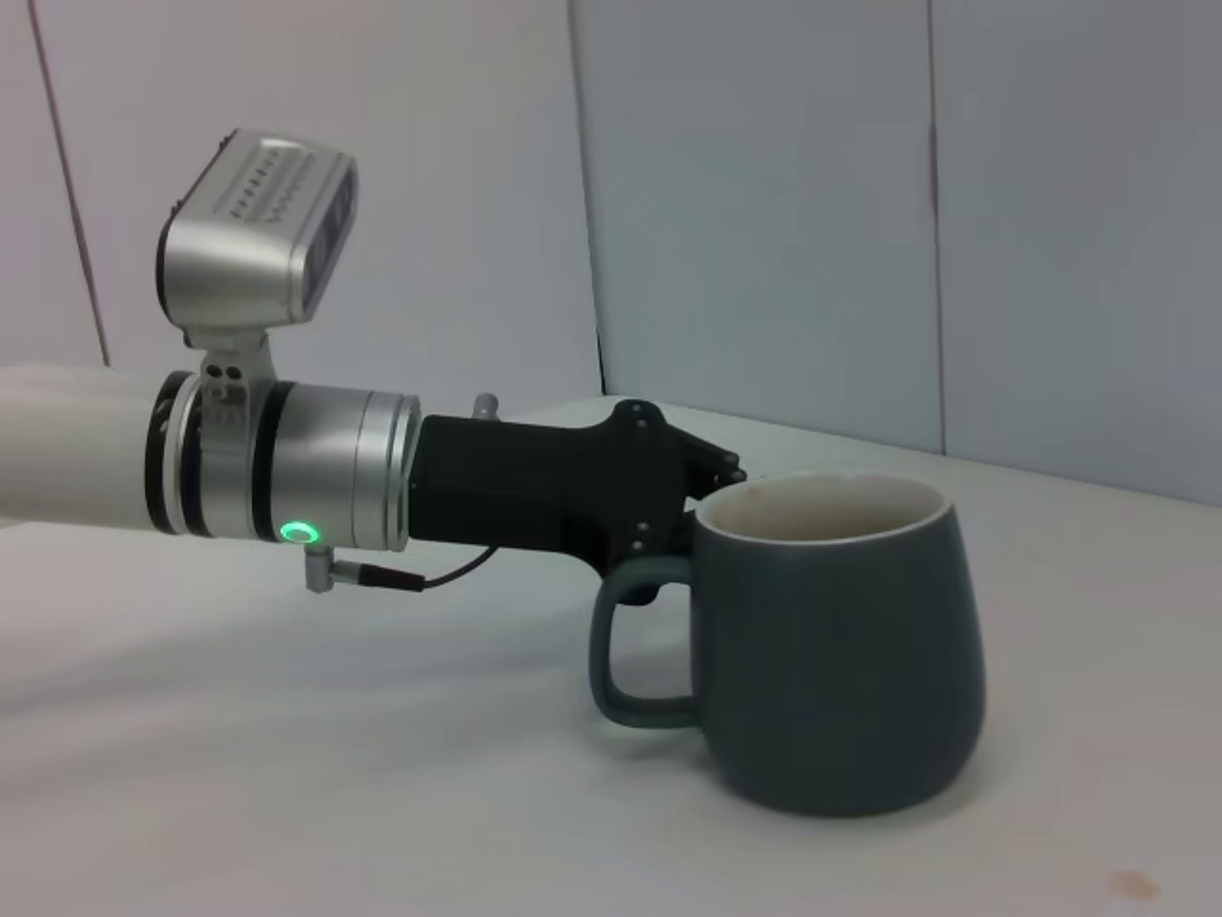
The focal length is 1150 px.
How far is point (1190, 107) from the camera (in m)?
0.56
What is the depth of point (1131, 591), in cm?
50.8
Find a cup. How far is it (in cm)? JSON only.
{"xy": [837, 698], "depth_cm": 35.0}
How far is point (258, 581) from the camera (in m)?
0.64
